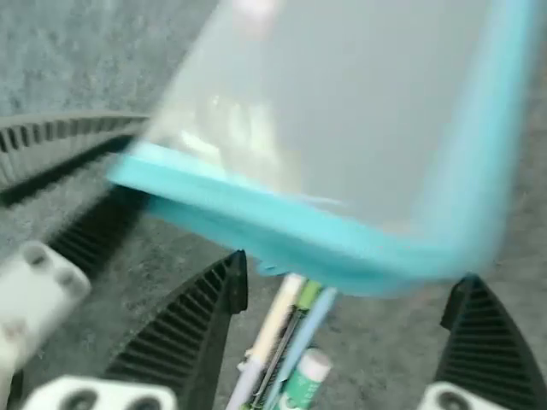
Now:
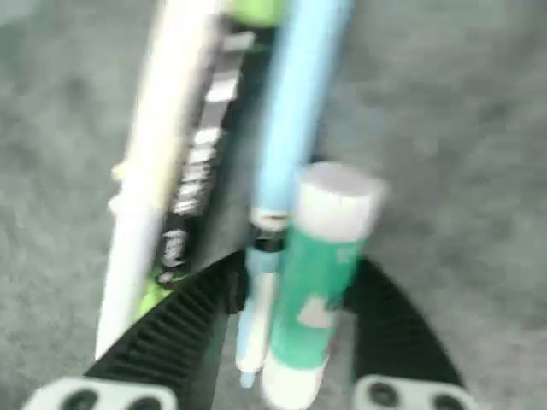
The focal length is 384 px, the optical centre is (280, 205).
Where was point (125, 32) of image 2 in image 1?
[268, 296]
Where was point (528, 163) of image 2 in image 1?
[404, 361]
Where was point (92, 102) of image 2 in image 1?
[246, 316]
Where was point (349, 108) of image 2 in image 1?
[341, 332]
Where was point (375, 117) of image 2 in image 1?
[350, 336]
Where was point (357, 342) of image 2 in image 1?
on the gripper
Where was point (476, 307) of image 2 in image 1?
out of view
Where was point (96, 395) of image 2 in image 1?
on the gripper
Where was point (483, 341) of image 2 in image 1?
out of view
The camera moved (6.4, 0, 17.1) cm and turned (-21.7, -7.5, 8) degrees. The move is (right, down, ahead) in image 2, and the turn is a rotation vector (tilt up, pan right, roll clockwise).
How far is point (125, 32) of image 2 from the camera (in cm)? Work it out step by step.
Match in image 1: (268, 296)
Lens distortion: small
With the camera's turn undone = (268, 296) rotated by (21.7, 7.5, -8) degrees = (321, 146)
Shift in x = 321 - 125 = 196 px
Pixels from centre = 321 - 280 = 41 px
Depth = (focal length * move right - pixels from centre * move ahead) / shift = (384 * 6.4 - 41 * 17.1) / 196 = (2457.6 - 701.1) / 196 = 1756.5 / 196 = 9.0 cm
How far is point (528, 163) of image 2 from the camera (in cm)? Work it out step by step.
Match in image 1: (404, 361)
Lens distortion: small
With the camera's turn undone = (404, 361) rotated by (21.7, 7.5, -8) degrees = (462, 190)
Shift in x = 462 - 528 = -66 px
Pixels from centre = 462 - 280 = 182 px
Depth = (focal length * move right - pixels from centre * move ahead) / shift = (384 * 6.4 - 182 * 17.1) / (-66) = (2457.6 - 3112.2) / (-66) = -654.6 / (-66) = 9.9 cm
